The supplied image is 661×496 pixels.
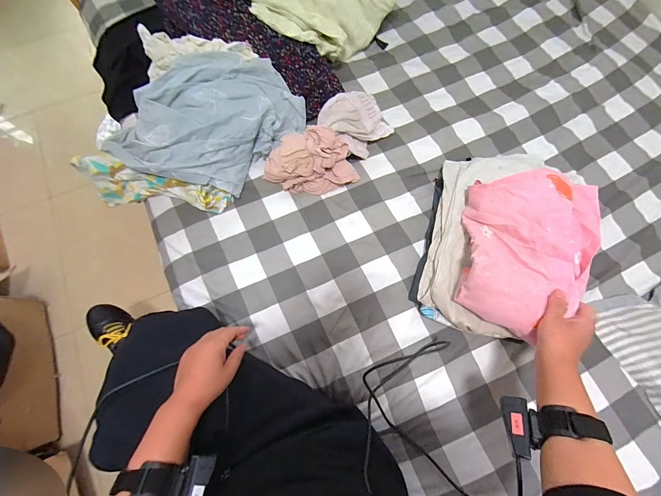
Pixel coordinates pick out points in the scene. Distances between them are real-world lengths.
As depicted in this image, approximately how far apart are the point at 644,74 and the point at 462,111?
1.558ft

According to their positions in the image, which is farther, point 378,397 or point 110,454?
point 378,397

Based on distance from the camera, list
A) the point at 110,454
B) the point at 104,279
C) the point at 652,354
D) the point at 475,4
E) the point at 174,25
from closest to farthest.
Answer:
the point at 110,454 → the point at 652,354 → the point at 174,25 → the point at 475,4 → the point at 104,279

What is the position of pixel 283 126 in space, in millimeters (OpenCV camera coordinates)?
(-107, -278, 651)

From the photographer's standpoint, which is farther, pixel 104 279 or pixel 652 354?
pixel 104 279

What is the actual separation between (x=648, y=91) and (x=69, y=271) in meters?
1.897

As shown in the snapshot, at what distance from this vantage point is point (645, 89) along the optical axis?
70.4 centimetres

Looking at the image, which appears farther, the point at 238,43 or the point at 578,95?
the point at 578,95

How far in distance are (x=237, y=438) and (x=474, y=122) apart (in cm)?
79.7

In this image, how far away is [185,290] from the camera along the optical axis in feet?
1.971

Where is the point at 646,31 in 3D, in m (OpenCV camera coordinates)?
(0.855, -0.585, 0.773)

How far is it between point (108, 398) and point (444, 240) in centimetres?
58.4

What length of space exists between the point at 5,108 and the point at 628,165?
92.08 inches

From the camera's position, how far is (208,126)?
1.949 feet

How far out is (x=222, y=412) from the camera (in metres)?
0.413

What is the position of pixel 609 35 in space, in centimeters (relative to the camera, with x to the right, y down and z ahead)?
(74.4, -56.8, 76.3)

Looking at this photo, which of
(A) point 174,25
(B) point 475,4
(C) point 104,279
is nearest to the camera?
(A) point 174,25

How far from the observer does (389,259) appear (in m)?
0.593

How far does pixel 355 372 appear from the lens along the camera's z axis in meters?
0.544

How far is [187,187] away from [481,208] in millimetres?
600

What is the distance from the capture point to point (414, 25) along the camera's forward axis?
30.68 inches

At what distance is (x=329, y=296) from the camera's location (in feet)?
1.879

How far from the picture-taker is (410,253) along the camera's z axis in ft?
1.958
